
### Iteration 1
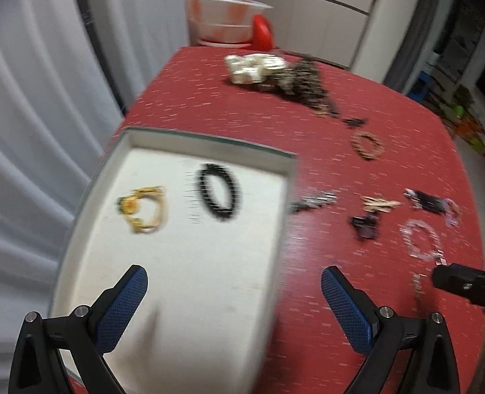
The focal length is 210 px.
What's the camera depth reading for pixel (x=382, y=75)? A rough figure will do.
about 121 cm

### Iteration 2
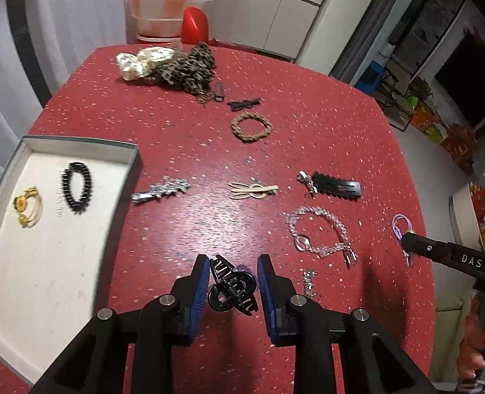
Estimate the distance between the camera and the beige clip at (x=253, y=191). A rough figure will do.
about 24 cm
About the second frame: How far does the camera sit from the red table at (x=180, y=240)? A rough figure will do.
about 20 cm
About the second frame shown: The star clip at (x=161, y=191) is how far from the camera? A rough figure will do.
about 21 cm

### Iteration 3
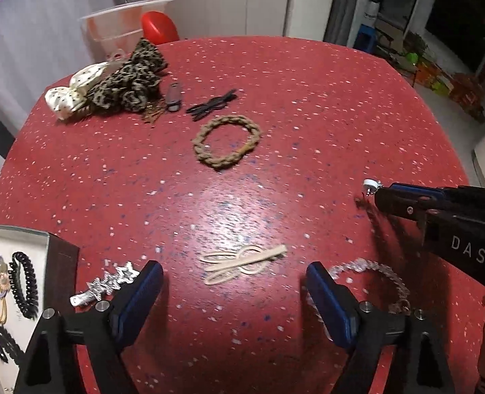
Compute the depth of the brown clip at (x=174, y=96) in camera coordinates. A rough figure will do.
about 20 cm
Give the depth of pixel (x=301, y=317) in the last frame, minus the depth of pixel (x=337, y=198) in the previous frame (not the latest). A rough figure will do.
-15 cm
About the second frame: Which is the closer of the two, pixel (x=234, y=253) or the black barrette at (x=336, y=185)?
pixel (x=234, y=253)
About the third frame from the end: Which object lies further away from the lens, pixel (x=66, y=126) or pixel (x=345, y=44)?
pixel (x=345, y=44)
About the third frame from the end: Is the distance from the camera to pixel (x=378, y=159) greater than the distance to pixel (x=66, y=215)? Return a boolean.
false
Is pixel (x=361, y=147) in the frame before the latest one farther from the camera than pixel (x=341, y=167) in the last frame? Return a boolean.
true
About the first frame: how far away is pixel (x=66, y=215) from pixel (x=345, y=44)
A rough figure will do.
about 195 cm
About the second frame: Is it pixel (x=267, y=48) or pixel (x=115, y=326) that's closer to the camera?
pixel (x=115, y=326)
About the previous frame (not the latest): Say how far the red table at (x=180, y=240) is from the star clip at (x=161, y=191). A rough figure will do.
about 6 cm
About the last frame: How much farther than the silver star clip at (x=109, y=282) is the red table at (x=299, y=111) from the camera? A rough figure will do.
about 9 cm
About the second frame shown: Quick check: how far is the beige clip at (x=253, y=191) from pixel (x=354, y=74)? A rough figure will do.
about 162 cm
